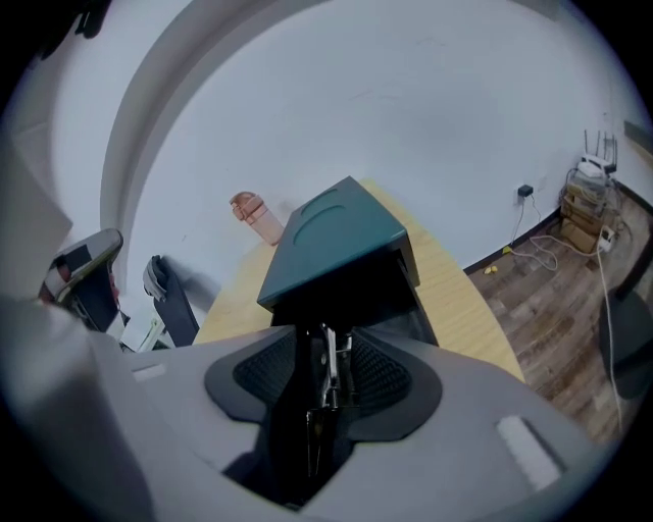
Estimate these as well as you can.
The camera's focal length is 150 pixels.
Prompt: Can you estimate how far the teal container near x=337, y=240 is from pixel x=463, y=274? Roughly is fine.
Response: 13 centimetres.

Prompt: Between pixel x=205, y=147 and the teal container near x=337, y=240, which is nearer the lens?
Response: The teal container near x=337, y=240.

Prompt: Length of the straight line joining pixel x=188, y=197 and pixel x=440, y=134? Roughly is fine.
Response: 97 centimetres.

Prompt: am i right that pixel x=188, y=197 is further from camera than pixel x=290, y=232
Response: Yep.

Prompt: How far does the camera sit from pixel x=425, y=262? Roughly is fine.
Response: 15 centimetres.

